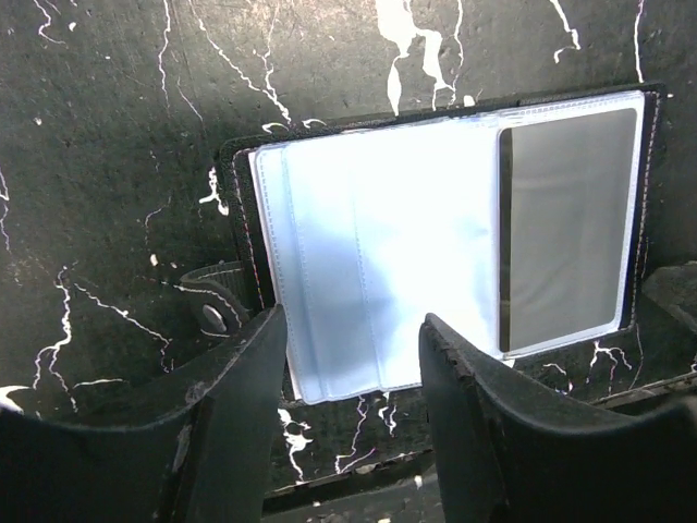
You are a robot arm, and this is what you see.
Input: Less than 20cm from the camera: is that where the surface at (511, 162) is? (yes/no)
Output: Yes.
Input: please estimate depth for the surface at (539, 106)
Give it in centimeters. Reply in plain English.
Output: From the lens, the surface at (539, 106) is about 15.5cm away.
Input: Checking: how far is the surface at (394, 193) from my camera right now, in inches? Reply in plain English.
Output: The z-distance from the camera to the surface at (394, 193) is 6.1in.
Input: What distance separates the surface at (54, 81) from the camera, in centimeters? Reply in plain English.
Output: The surface at (54, 81) lies at roughly 13.8cm from the camera.
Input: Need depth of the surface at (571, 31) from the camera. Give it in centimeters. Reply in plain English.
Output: The surface at (571, 31) sits 15.9cm from the camera.
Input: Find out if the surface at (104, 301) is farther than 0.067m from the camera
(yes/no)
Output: Yes.
